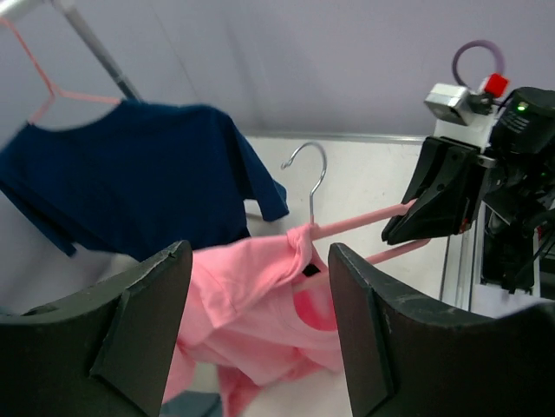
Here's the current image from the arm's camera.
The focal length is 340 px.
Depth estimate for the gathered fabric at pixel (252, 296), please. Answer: 29.4 cm
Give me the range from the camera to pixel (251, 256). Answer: 29.9 cm
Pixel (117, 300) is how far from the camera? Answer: 8.4 cm
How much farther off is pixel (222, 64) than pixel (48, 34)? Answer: 24.8 cm
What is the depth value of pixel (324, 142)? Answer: 85.4 cm
